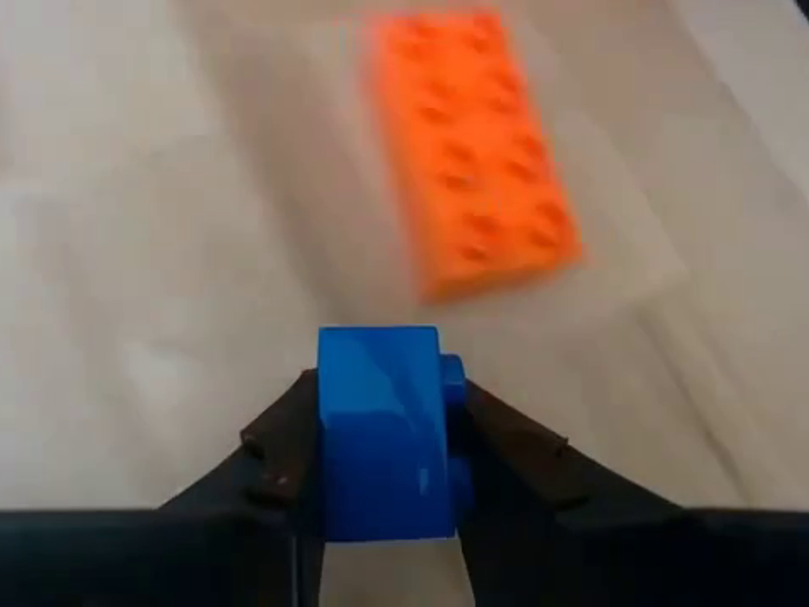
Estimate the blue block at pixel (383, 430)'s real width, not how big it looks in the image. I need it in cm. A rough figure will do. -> Approximately 2cm.
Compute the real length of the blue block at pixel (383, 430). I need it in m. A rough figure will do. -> Maybe 0.03m.
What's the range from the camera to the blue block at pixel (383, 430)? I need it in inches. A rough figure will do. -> 3in from the camera.
